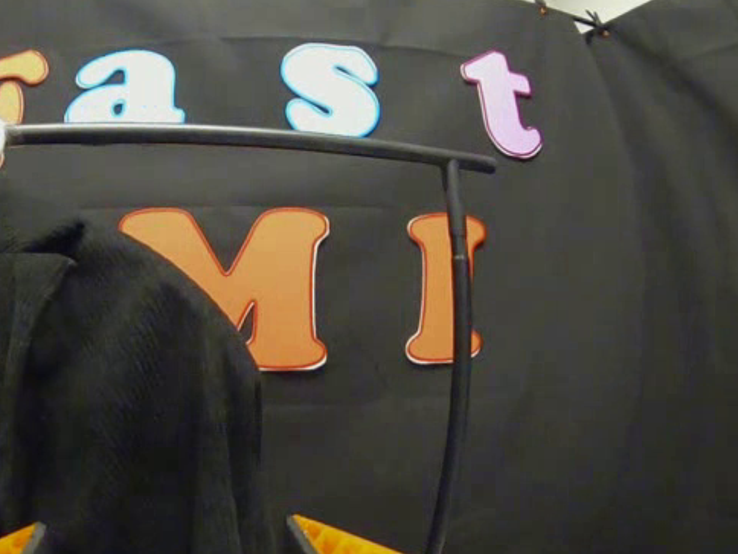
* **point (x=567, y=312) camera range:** 108.2 cm
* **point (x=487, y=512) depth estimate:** 102.1 cm
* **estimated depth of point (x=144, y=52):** 86.3 cm
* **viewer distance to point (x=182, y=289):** 22.6 cm
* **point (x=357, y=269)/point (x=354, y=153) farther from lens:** point (x=357, y=269)
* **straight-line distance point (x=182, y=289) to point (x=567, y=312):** 103.5 cm
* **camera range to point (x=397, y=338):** 95.4 cm
